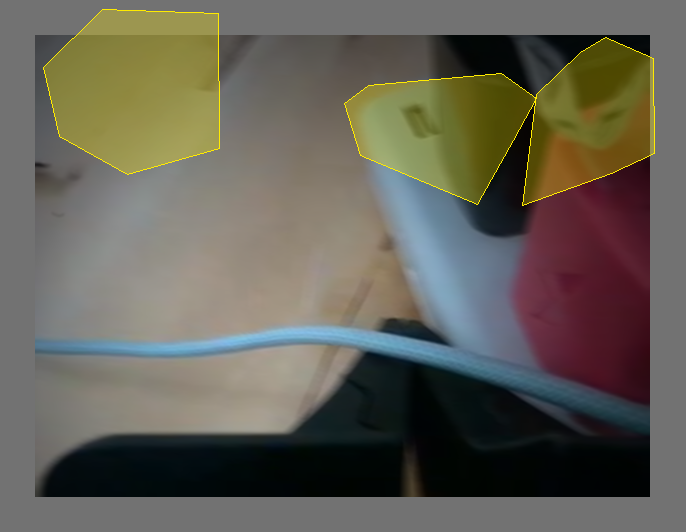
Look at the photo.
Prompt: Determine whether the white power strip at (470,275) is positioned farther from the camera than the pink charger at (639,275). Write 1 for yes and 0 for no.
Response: 1

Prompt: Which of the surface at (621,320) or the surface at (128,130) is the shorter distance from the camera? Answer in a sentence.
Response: The surface at (621,320) is closer to the camera.

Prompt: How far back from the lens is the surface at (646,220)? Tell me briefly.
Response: About 2.6 in.

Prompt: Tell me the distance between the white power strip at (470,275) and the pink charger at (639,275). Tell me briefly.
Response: approx 2.0 in

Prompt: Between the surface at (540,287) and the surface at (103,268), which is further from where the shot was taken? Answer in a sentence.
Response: The surface at (103,268) is the more distant one.

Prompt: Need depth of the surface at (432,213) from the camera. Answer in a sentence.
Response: Its depth is about 4.9 in.

